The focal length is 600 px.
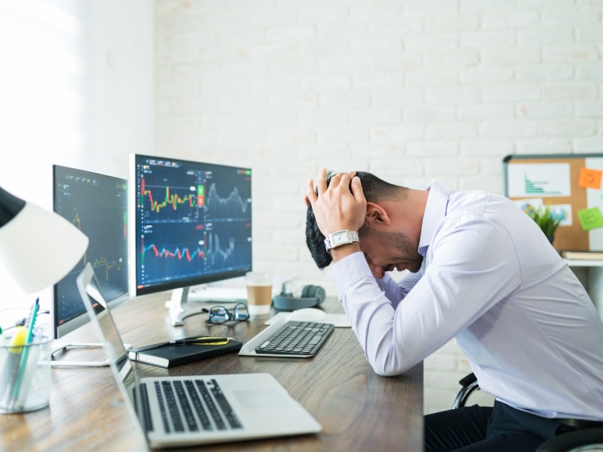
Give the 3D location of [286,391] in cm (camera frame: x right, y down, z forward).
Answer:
(-3, 29, 106)

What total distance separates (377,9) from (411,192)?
164cm

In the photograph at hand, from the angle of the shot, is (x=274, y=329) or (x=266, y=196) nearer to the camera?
(x=274, y=329)

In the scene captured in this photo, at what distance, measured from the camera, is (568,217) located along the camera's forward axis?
2.63 meters

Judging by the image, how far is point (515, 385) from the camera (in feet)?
4.04

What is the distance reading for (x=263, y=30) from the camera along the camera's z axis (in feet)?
9.46

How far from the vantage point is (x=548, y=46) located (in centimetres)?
263

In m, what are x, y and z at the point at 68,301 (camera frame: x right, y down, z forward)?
(-0.48, 0.16, 1.25)

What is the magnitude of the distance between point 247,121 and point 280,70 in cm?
29

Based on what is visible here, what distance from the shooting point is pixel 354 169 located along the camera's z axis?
2.79 m

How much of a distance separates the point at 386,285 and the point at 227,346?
0.49 meters

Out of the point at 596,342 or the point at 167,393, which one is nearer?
the point at 167,393

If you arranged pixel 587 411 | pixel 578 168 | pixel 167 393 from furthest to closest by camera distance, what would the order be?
1. pixel 578 168
2. pixel 587 411
3. pixel 167 393

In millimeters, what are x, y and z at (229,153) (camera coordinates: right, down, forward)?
(-352, -356, 2943)

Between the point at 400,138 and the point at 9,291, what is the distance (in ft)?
5.67

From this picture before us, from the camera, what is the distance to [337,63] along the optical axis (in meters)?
2.81

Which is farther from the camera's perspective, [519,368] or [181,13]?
[181,13]

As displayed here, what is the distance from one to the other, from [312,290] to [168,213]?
2.16 ft

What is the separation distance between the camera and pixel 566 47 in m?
2.62

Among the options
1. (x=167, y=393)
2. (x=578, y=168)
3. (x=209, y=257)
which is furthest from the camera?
(x=578, y=168)

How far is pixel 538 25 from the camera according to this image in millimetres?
2632

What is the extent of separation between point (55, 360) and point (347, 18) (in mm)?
2080

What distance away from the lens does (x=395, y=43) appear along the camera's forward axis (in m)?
2.74
